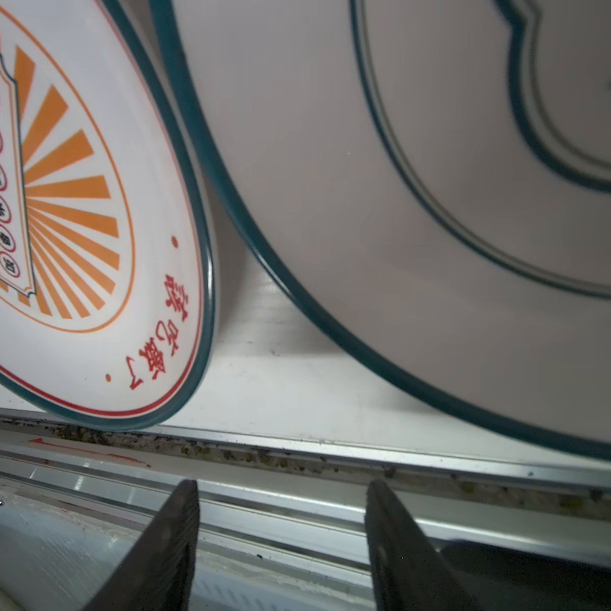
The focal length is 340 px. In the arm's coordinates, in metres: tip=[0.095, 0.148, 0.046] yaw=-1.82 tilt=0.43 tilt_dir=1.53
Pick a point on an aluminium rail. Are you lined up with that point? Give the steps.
Aluminium rail: pixel (537, 516)
Where the gripper would land: (321, 397)
Gap right in the picture ≈ 0.078 m
Gap up in the picture ≈ -0.030 m
Picture right, in the arm's axes = (cos(yaw), sin(yaw)) = (cos(-1.82), sin(-1.82)) = (-0.247, -0.969)
Picture up, in the arm's axes = (-sin(yaw), cos(yaw)) = (0.969, -0.247)
Move = gap right × picture right + gap up × picture up = 0.078 × (-0.247, -0.969) + (-0.030) × (0.969, -0.247) = (-0.048, -0.068) m
Target = tip + move = (0.095, 0.148) + (-0.048, -0.068) = (0.047, 0.080) m
Distance to move = √((-0.048)² + (-0.068)²) = 0.083 m
Lined up (within 0.02 m)? 0.083 ≥ 0.02, so no
